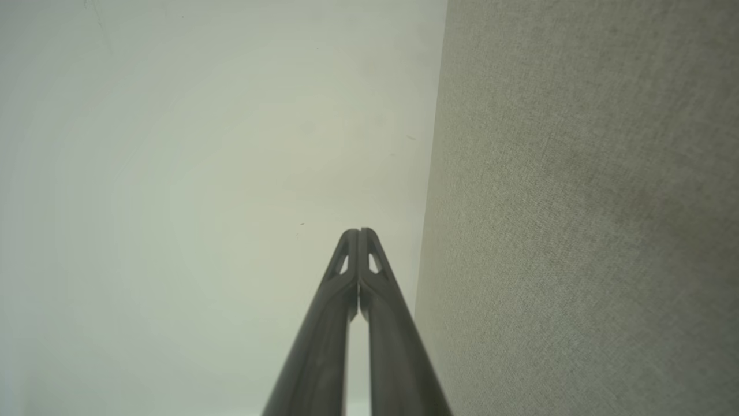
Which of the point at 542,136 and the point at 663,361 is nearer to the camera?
the point at 663,361

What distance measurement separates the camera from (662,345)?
0.114 metres

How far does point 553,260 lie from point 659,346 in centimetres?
6.7

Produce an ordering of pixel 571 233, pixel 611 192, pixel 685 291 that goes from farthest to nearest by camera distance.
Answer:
pixel 571 233 → pixel 611 192 → pixel 685 291

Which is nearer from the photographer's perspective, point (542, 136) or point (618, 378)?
point (618, 378)

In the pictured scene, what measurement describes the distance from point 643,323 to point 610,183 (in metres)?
0.066

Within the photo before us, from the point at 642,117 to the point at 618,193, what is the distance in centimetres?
3.4

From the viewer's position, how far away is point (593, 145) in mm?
139

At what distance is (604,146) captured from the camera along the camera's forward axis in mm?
133

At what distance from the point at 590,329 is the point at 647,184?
80mm

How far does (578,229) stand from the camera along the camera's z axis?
0.152 metres

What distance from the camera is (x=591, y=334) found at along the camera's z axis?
14.9 centimetres

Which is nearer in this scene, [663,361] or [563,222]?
[663,361]

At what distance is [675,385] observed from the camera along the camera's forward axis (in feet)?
0.358

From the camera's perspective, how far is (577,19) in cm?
14.0

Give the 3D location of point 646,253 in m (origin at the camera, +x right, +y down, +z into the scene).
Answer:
(0.120, 0.010, 0.118)

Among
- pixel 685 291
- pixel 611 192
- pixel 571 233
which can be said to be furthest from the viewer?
pixel 571 233

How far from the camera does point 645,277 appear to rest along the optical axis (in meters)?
0.120

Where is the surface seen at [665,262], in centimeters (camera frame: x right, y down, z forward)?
(12.2, 1.3, 11.1)

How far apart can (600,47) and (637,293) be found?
4.61 inches

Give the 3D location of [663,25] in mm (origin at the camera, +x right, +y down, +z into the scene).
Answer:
(115, -81, 101)

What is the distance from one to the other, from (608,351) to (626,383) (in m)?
0.016

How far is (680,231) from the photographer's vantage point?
0.105m
